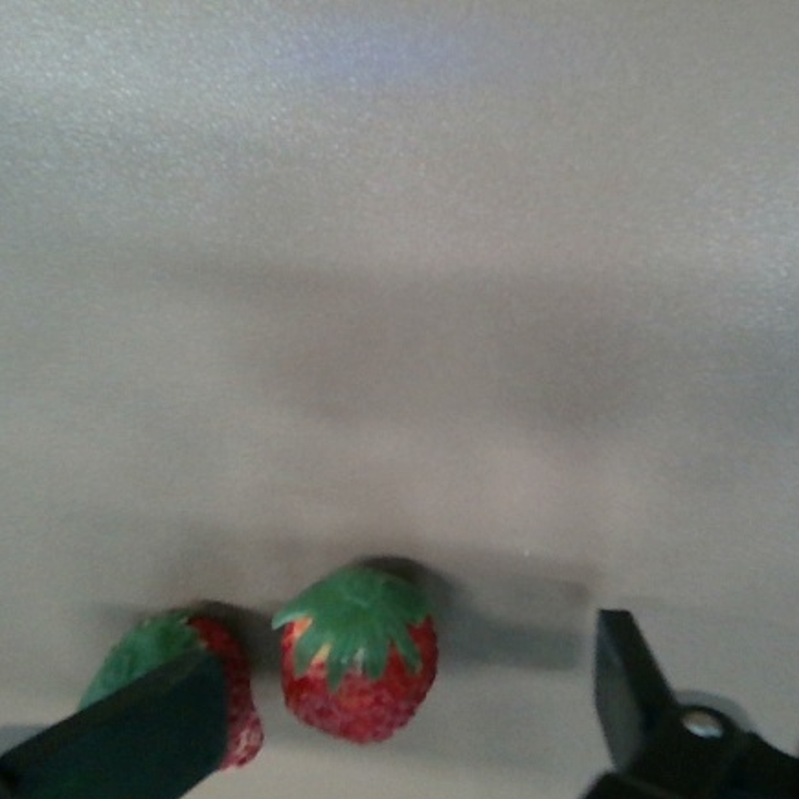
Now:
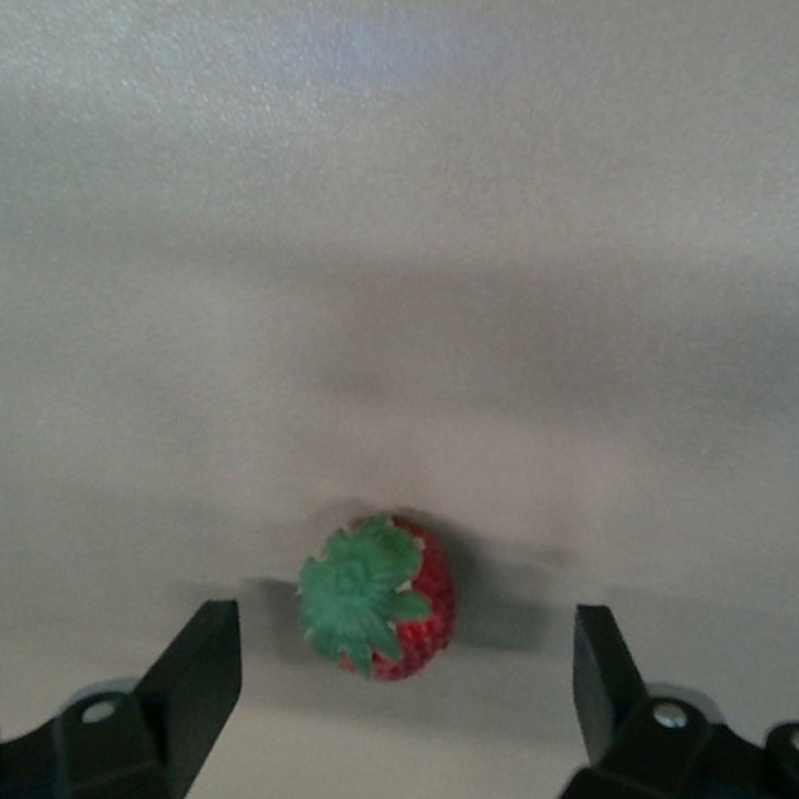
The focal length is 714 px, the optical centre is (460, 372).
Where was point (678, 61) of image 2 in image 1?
[481, 175]
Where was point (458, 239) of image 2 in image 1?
[268, 346]
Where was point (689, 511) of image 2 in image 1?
[517, 614]
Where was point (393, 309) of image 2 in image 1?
[207, 414]
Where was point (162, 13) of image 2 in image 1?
out of view
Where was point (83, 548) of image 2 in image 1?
out of view
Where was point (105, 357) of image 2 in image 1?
out of view
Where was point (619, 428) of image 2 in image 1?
[441, 533]
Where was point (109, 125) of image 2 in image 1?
out of view
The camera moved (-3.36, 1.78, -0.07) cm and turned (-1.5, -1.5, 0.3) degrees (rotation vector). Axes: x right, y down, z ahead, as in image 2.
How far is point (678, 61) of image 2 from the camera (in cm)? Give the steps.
Match in image 1: (481, 175)
Lens distortion: small
Corrected for the turn = (481, 175) rotated by (1.5, 1.5, -0.3) degrees = (499, 154)
Disparity in x = 499 - 678 = -179 px
Pixels from centre = 499 - 460 = 39 px
Depth = (focal length · move right - pixels from centre · move ahead) / disparity = (714 · (-3.36) - 39 · (-0.07)) / (-179) = (-2399.04 - (-2.73)) / (-179) = -2396.31 / (-179) = 13.4 cm
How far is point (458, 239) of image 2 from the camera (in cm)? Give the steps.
Match in image 1: (268, 346)
Lens distortion: small
Corrected for the turn = (268, 346) rotated by (1.5, 1.5, -0.3) degrees = (287, 328)
Disparity in x = 287 - 458 = -171 px
Pixels from centre = 287 - 460 = -173 px
Depth = (focal length · move right - pixels from centre · move ahead) / disparity = (714 · (-3.36) - (-173) · (-0.07)) / (-171) = (-2399.04 - 12.11) / (-171) = -2411.15 / (-171) = 14.1 cm
